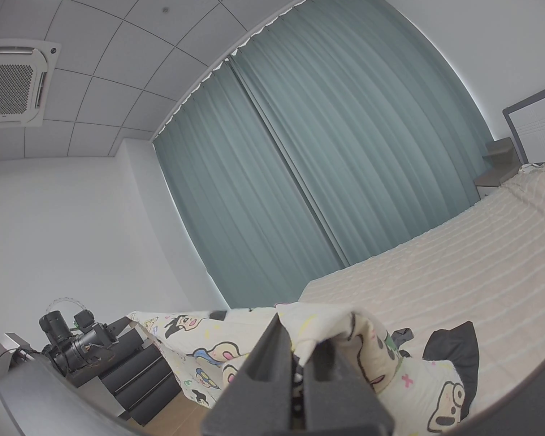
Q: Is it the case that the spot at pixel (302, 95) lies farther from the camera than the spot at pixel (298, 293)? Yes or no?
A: No.
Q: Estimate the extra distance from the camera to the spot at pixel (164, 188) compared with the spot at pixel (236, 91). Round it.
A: The depth gap between the spot at pixel (236, 91) and the farther spot at pixel (164, 188) is 0.6 m.
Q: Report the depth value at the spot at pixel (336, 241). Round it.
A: Looking through the camera, the spot at pixel (336, 241) is about 1.6 m away.
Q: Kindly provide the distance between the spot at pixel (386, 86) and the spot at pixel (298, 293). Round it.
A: Straight-line distance, the spot at pixel (386, 86) to the spot at pixel (298, 293): 2.1 m.
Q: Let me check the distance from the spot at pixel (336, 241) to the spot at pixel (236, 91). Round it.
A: The distance from the spot at pixel (336, 241) to the spot at pixel (236, 91) is 1.8 m.
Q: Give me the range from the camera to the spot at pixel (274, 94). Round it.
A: In camera coordinates, the spot at pixel (274, 94) has a depth of 1.6 m.
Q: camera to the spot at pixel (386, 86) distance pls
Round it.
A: The spot at pixel (386, 86) lies at roughly 1.2 m from the camera.
